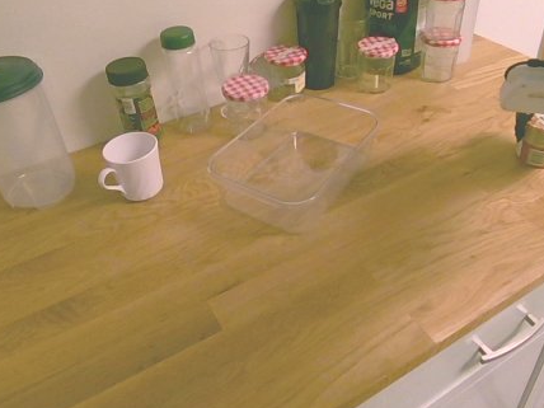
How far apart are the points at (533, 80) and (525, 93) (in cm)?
2.7
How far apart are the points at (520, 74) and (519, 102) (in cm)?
4.9
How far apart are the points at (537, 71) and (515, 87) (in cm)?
3.1
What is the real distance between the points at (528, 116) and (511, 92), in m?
0.074
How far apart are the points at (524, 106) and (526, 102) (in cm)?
0.9
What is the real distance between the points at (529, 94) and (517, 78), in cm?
3.6
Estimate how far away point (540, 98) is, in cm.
67.4
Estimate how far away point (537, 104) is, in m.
0.687
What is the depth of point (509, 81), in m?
0.674
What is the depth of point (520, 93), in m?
0.673
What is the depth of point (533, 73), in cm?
65.2
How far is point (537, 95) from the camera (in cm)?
67.5
